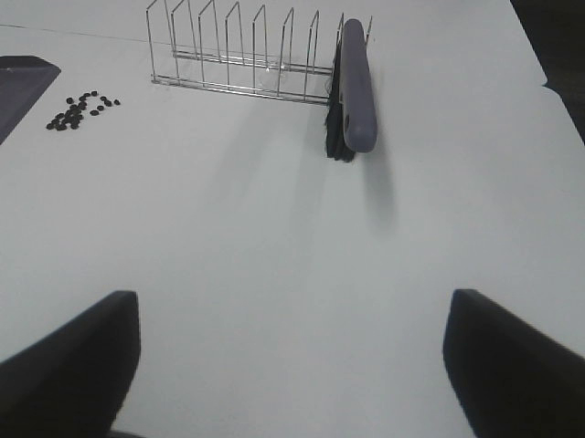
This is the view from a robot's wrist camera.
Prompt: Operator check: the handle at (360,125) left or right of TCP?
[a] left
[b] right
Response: b

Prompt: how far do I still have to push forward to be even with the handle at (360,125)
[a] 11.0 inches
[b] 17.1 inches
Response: a

